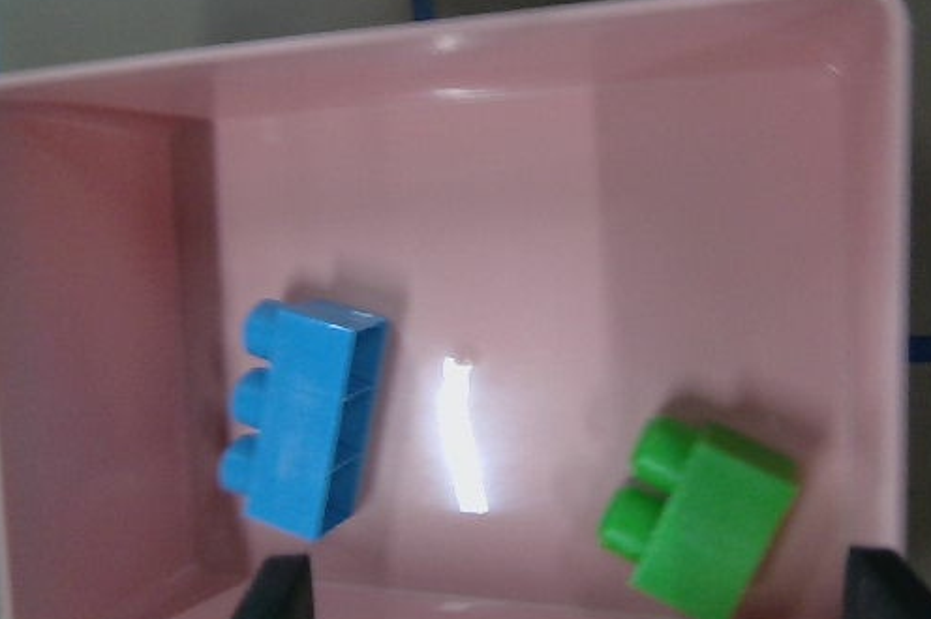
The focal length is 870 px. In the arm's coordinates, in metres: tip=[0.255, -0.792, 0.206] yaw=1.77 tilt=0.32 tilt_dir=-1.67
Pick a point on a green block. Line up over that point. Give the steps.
Green block: pixel (706, 516)
Spot straight below the gripper: (692, 389)
Offset right in the picture ≈ 0.007 m
Offset up in the picture ≈ -0.041 m
Picture right, in the arm's axes = (cos(yaw), sin(yaw)) = (cos(1.77), sin(1.77)) = (-0.198, 0.980)
Picture up, in the arm's axes = (-sin(yaw), cos(yaw)) = (-0.980, -0.198)
Move = offset right × picture right + offset up × picture up = 0.007 × (-0.198, 0.980) + (-0.041) × (-0.980, -0.198) = (0.039, 0.015) m
Target = tip + move = (0.255, -0.792) + (0.039, 0.015) = (0.294, -0.777) m
Distance to move = √(0.039² + 0.015²) = 0.042 m
Lined up already (within 0.02 m)? 0.042 ≥ 0.02, so no
